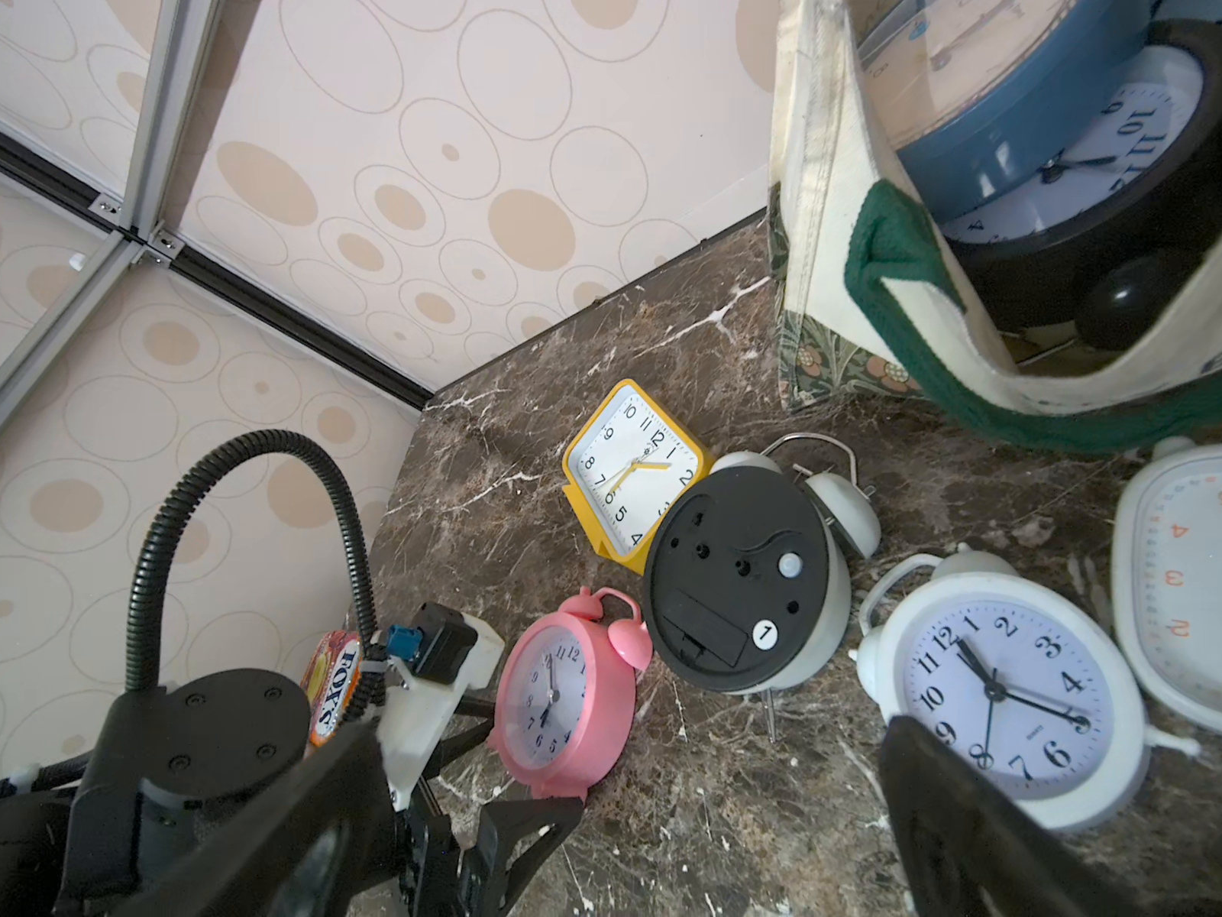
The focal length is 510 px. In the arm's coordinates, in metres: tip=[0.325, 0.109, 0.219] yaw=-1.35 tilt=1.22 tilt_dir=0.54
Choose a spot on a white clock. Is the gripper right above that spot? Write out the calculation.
White clock: pixel (990, 660)
Going straight down, the gripper lands at: (944, 817)
Offset right in the image ≈ 0.041 m
Offset up in the image ≈ 0.047 m
Image right, in the arm's axes = (cos(yaw), sin(yaw)) = (cos(-1.35), sin(-1.35)) = (0.219, -0.976)
Image up, in the arm's axes = (-sin(yaw), cos(yaw)) = (0.976, 0.219)
Move = offset right * image right + offset up * image up = 0.041 * (0.219, -0.976) + 0.047 * (0.976, 0.219) = (0.055, -0.030) m
Target = tip + move = (0.325, 0.109) + (0.055, -0.030) = (0.380, 0.079) m
Distance to move = sqrt(0.055^2 + (-0.030)^2) = 0.063 m
Lined up (within 0.02 m)? 0.063 >= 0.02, so no
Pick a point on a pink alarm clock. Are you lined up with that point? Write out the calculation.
Pink alarm clock: pixel (567, 685)
Going straight down, the gripper lands at: (944, 817)
Offset right in the image ≈ -0.214 m
Offset up in the image ≈ 0.078 m
Image right, in the arm's axes = (cos(yaw), sin(yaw)) = (cos(-1.35), sin(-1.35)) = (0.219, -0.976)
Image up, in the arm's axes = (-sin(yaw), cos(yaw)) = (0.976, 0.219)
Move = offset right * image right + offset up * image up = -0.214 * (0.219, -0.976) + 0.078 * (0.976, 0.219) = (0.029, 0.226) m
Target = tip + move = (0.325, 0.109) + (0.029, 0.226) = (0.354, 0.335) m
Distance to move = sqrt(0.029^2 + 0.226^2) = 0.228 m
Lined up (within 0.02 m)? 0.228 >= 0.02, so no
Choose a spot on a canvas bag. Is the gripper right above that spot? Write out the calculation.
Canvas bag: pixel (883, 319)
Going straight down, the gripper lands at: (944, 817)
Offset right in the image ≈ 0.059 m, after correcting for the viewing angle (in raw pixels, the point is left of the landing spot)
Offset up in the image ≈ 0.123 m
Image right, in the arm's axes = (cos(yaw), sin(yaw)) = (cos(-1.35), sin(-1.35)) = (0.219, -0.976)
Image up, in the arm's axes = (-sin(yaw), cos(yaw)) = (0.976, 0.219)
Move = offset right * image right + offset up * image up = 0.059 * (0.219, -0.976) + 0.123 * (0.976, 0.219) = (0.133, -0.031) m
Target = tip + move = (0.325, 0.109) + (0.133, -0.031) = (0.458, 0.078) m
Distance to move = sqrt(0.133^2 + (-0.031)^2) = 0.137 m
Lined up (within 0.02 m)? 0.137 >= 0.02, so no
